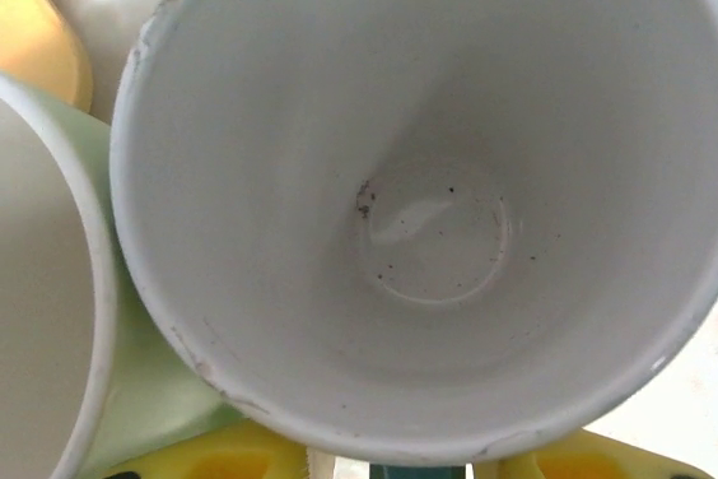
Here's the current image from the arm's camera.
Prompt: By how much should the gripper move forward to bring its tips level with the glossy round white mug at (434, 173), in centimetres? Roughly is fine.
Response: 7 cm.

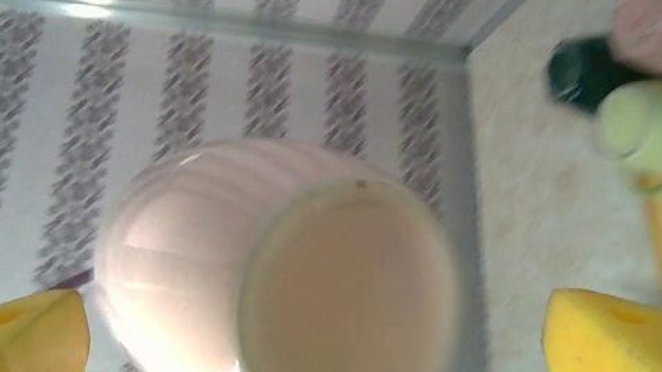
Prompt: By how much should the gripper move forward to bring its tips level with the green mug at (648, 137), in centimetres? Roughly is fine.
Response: 28 cm.

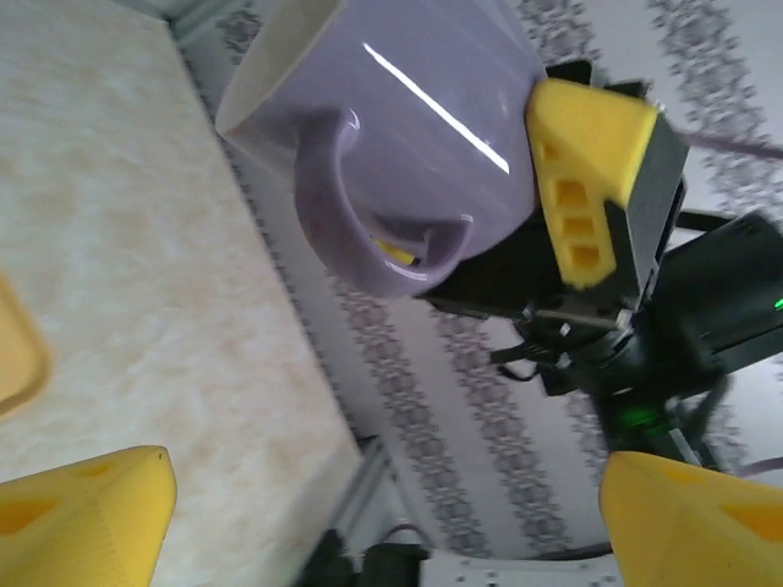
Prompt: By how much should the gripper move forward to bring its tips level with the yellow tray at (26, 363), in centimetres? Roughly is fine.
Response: 22 cm.

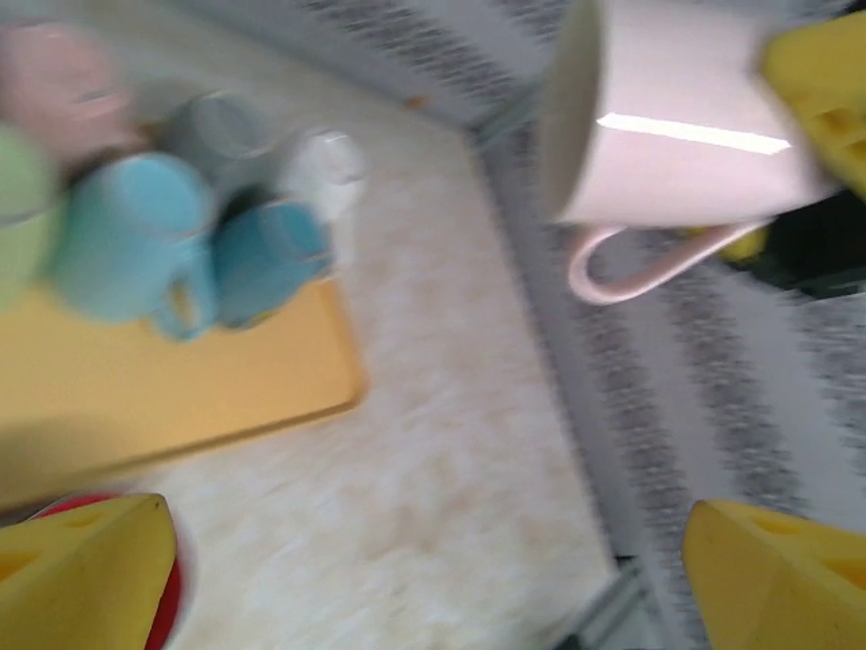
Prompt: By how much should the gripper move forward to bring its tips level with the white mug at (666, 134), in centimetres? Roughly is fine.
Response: 11 cm.

